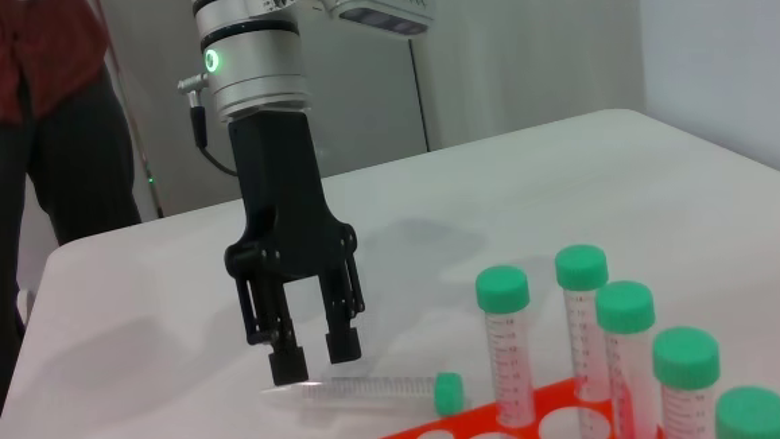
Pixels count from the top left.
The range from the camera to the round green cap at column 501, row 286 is 31.5 centimeters.
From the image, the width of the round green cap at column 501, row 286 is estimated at 2.0 centimeters.
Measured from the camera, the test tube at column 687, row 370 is 25.4 centimeters away.
